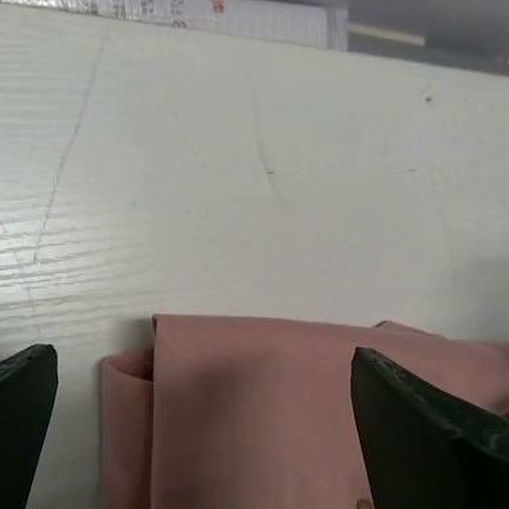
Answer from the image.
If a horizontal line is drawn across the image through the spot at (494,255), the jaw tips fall below it.
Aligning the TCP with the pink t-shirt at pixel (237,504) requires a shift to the right.
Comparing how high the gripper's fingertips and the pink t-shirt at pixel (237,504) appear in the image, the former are higher.
